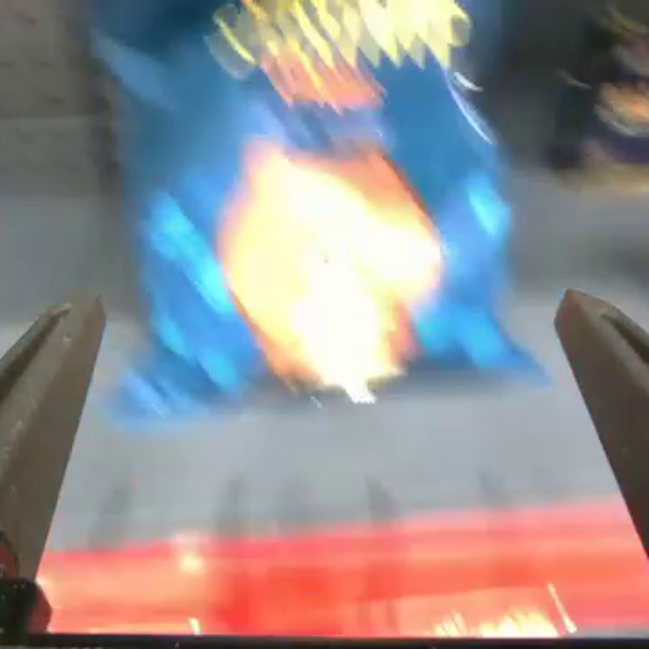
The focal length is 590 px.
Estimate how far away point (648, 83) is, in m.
0.40
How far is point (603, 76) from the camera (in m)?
0.41
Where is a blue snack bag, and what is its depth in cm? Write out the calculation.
Position in the image: (309, 146)
Edges: (135, 209), (497, 189)
Span in the image = sqrt((497 - 135)^2 + (209 - 189)^2) = 363 px
Real span: about 16.5 cm
Depth = focal length * real span / span in the image = 590 * 16.5 / 363 = 26.8 cm
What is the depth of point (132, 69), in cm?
28.0
